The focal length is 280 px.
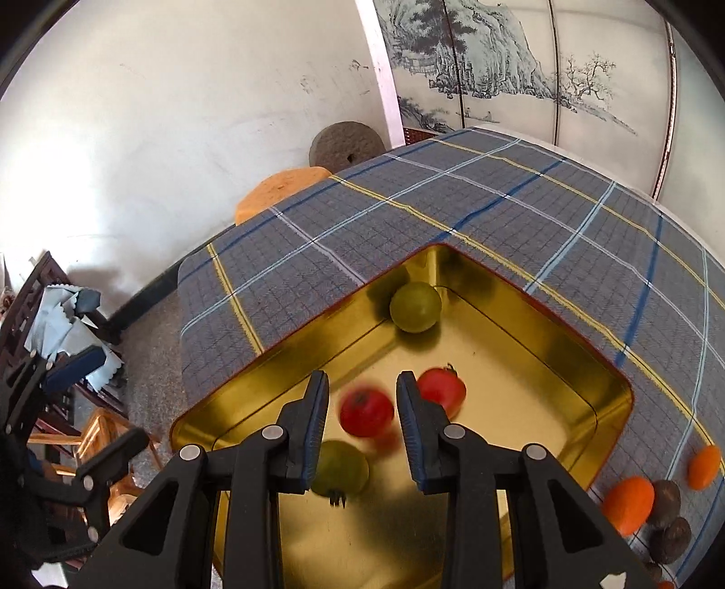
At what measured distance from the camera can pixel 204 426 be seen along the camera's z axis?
0.524 feet

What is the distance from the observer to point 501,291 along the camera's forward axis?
166 mm

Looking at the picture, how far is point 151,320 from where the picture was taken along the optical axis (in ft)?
4.478

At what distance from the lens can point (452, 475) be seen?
0.209 feet

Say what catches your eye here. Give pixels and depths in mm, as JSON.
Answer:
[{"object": "blurred red tomato", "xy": [366, 412], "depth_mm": 129}, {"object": "checked table", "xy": [453, 213], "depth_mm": 291}, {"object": "gold tray", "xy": [567, 335], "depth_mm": 130}]

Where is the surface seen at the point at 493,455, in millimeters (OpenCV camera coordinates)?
(41, 45, 70)

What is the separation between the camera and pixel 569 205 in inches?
10.43

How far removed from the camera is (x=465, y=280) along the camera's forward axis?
0.193m

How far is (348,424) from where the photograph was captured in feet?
0.427

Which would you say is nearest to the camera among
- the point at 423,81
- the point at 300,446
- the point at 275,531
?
the point at 275,531

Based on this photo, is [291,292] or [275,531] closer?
[275,531]

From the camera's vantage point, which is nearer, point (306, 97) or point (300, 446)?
point (300, 446)

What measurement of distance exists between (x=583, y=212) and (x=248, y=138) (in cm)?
148.3

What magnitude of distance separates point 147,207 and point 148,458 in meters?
1.243

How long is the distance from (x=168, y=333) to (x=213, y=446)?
141.9 centimetres

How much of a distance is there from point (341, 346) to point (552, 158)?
1.572ft

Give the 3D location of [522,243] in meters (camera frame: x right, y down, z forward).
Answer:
(0.162, -0.064, 0.242)

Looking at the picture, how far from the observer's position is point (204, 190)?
124.2 cm
